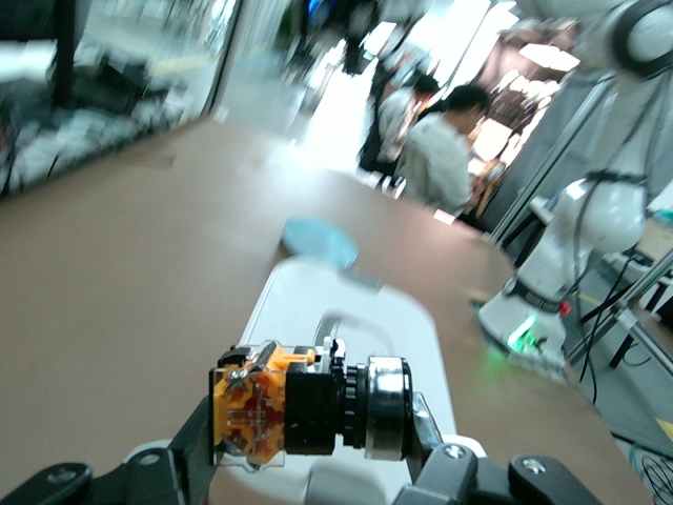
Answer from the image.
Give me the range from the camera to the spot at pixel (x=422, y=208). 159.0 centimeters
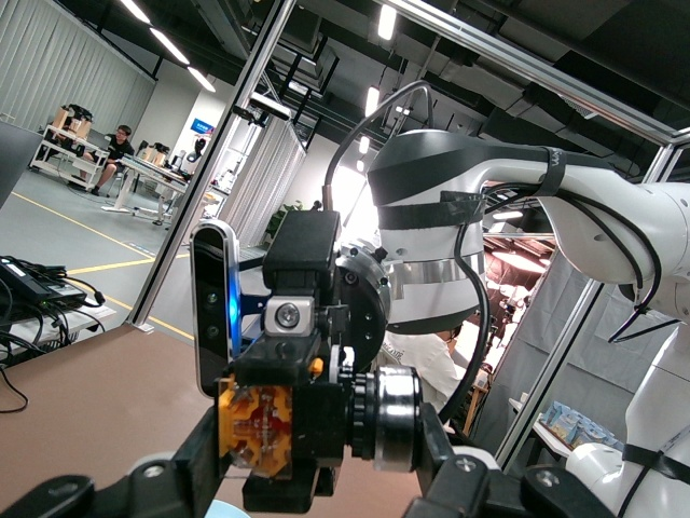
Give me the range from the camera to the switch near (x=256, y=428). 13.4 centimeters
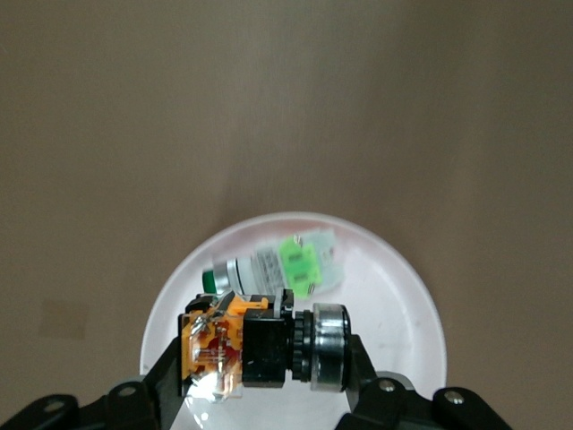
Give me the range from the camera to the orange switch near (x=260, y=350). 13.4 centimeters
